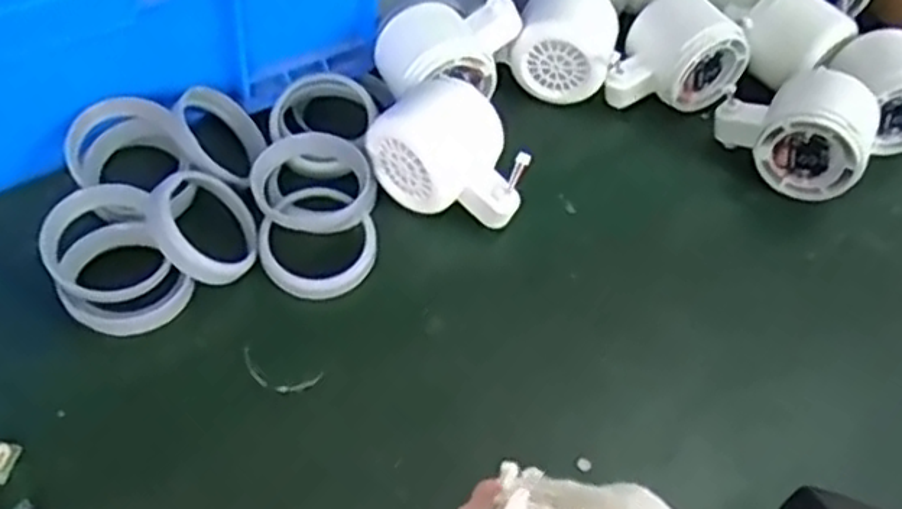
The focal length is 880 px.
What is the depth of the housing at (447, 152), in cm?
46.2
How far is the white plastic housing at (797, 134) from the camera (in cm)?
49.4
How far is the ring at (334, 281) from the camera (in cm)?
44.3
